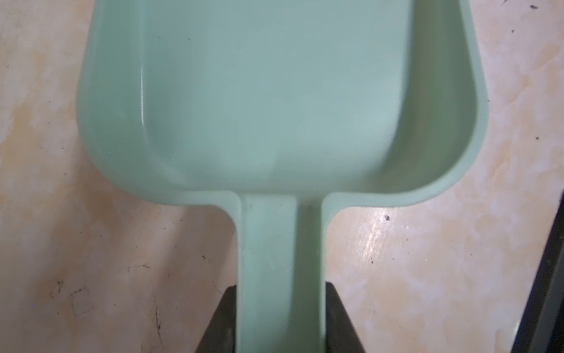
Is the spot at pixel 561,121 or is the teal dustpan at pixel 277,64 the farther one from the camera?

The spot at pixel 561,121.

Depth to the spot at pixel 483,203, please. No need to be exact.

153 mm.

Which one is farther, camera-wise: the spot at pixel 249,335 or the spot at pixel 86,281?

The spot at pixel 86,281.

